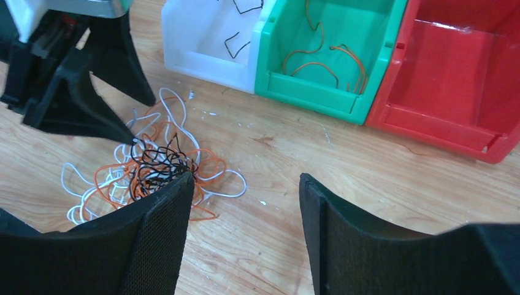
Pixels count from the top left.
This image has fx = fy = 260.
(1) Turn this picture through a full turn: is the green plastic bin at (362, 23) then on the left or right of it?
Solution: right
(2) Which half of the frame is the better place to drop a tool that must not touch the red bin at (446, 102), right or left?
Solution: left
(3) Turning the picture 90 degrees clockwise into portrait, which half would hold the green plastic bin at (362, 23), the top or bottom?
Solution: bottom
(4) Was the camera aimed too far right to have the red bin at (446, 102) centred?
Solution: no
